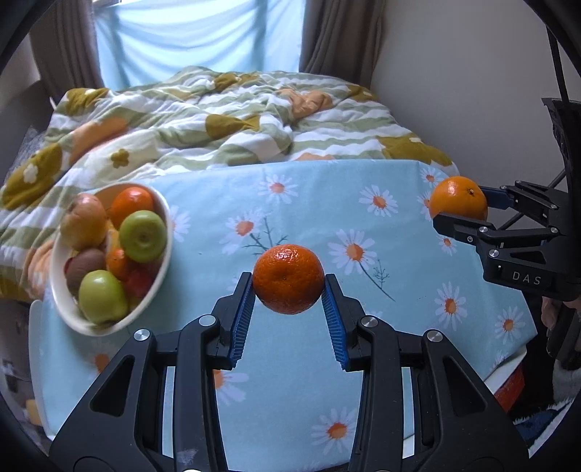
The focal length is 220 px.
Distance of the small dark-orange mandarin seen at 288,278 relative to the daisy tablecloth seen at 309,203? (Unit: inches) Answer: roughly 7.8 inches
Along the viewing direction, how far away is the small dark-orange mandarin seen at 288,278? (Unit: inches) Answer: About 4.0 inches.
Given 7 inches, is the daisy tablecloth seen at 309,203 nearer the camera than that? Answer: no
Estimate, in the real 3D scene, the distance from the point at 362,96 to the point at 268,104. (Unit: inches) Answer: It's about 20.8 inches.
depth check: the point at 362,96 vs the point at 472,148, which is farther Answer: The point at 362,96 is the more distant one.
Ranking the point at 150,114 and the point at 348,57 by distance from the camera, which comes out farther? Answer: Probably the point at 348,57.
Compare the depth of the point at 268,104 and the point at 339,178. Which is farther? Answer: The point at 268,104 is further away.
